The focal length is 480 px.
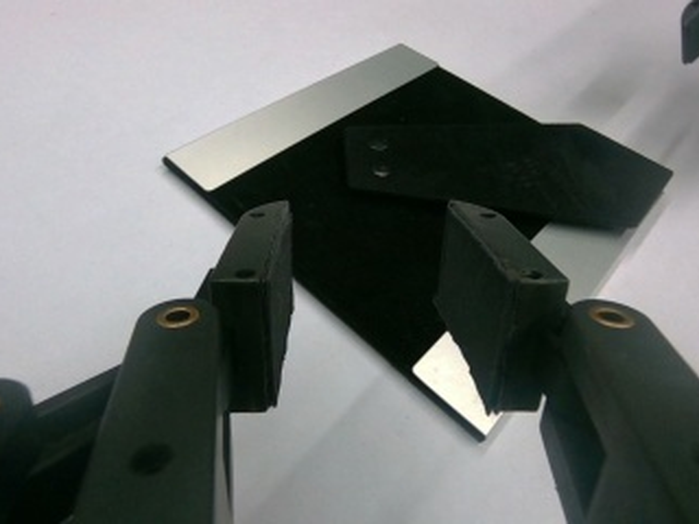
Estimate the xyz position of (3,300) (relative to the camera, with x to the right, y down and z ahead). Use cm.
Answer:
(-11.3, 1.2, 15.1)

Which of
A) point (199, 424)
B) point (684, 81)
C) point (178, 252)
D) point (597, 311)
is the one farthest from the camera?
point (684, 81)

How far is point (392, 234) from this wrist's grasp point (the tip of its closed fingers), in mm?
83

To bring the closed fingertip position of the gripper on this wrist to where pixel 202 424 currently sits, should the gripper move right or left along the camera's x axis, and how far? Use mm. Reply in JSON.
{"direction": "left", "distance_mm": 19}

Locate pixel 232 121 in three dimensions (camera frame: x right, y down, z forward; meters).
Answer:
(-0.056, -0.067, 0.225)

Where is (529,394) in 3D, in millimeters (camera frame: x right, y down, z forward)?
(33, 24, 87)

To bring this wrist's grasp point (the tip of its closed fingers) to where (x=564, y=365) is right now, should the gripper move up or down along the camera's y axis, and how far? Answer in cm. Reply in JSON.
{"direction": "down", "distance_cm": 2.1}

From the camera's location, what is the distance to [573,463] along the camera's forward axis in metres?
0.07

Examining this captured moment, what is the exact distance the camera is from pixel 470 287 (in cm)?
9.8

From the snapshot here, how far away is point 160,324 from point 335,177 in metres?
0.14

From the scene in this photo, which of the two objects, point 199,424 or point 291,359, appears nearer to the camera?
point 199,424

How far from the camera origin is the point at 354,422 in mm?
142

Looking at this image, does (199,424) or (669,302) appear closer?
(199,424)

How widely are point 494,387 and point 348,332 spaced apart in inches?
3.08

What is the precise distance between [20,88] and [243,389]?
221 mm

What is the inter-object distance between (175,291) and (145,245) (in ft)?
0.08

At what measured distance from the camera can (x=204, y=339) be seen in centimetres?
6.9

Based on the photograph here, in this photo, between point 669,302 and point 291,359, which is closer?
point 291,359

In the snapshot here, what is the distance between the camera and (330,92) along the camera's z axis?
249 mm

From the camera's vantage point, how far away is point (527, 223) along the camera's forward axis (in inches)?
8.12

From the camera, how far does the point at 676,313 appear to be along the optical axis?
187mm

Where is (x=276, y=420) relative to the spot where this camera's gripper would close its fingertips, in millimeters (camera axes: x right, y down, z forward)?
(-24, 51, 31)

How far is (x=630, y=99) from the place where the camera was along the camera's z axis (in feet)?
0.94

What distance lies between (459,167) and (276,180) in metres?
0.08

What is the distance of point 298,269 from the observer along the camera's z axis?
173 millimetres

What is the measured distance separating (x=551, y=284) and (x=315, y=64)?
22.5 centimetres

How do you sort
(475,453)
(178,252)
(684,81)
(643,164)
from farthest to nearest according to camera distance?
(684,81) > (643,164) > (178,252) > (475,453)
